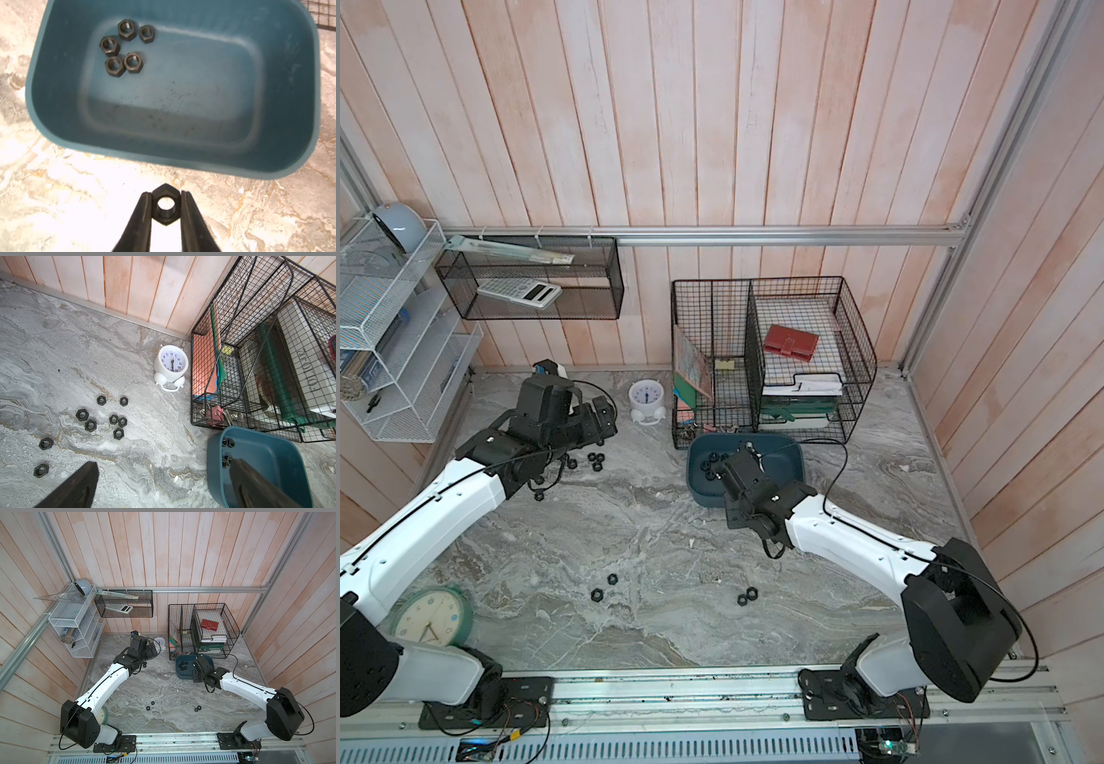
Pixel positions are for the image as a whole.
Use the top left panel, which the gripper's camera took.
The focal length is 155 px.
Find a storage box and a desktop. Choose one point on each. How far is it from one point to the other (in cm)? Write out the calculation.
Storage box: pixel (194, 94), depth ≈ 19.7 cm
Desktop: pixel (50, 191), depth ≈ 17.8 cm
Difference across the image ≈ 19.9 cm
Depth difference = 19.7 - 17.8 = 1.9 cm
Total distance = √(difference across the image² + depth difference²) = √(19.9² + 1.9²) = 20.0 cm
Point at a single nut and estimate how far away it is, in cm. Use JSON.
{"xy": [165, 215], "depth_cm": 9.4}
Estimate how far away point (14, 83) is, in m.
0.197
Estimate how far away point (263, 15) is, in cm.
16.9
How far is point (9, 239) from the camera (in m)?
0.169
